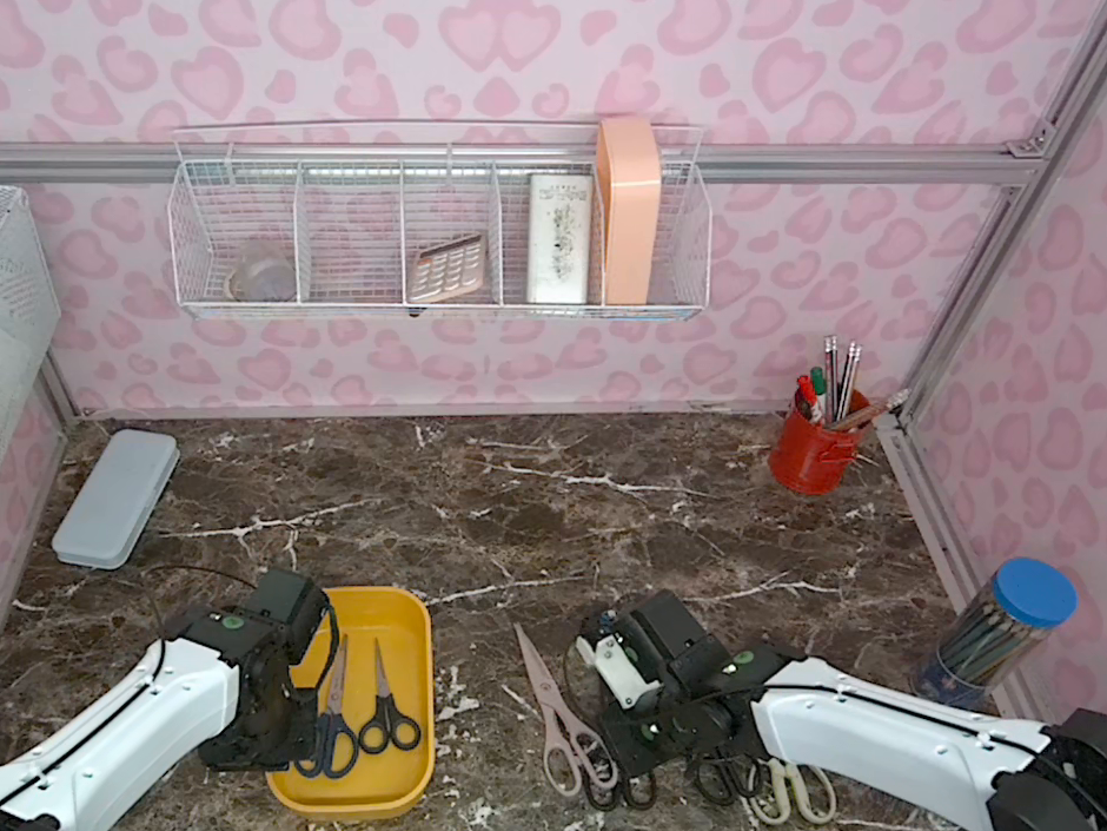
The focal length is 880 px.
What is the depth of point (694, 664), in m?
0.708
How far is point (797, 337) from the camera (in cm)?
119.2
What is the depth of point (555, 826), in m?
0.873
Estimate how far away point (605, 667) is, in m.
0.833
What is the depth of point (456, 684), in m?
0.972
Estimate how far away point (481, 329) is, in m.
1.177
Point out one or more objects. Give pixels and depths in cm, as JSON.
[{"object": "pink case on shelf", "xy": [629, 156], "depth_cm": 83.1}, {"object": "grey pencil case", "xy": [108, 512], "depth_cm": 110.2}, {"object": "red pen cup", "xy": [807, 455], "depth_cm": 112.3}, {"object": "pens in cup", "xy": [826, 394], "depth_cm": 110.4}, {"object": "white box on shelf", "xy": [559, 202], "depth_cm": 93.5}, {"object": "small calculator on shelf", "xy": [452, 268], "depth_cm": 96.3}]
